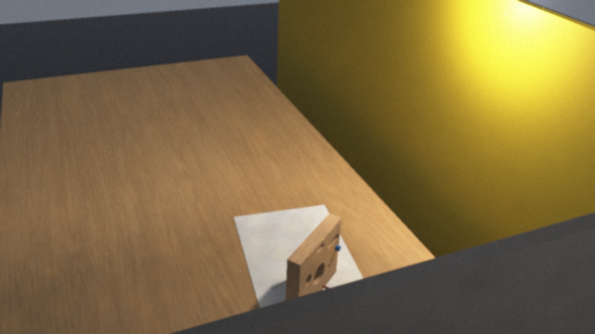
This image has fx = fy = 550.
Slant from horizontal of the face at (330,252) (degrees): 90 degrees
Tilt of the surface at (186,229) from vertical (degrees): 90 degrees
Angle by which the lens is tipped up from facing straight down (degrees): 58 degrees
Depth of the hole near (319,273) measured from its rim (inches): 0.5 inches
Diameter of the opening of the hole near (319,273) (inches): 1.9 inches
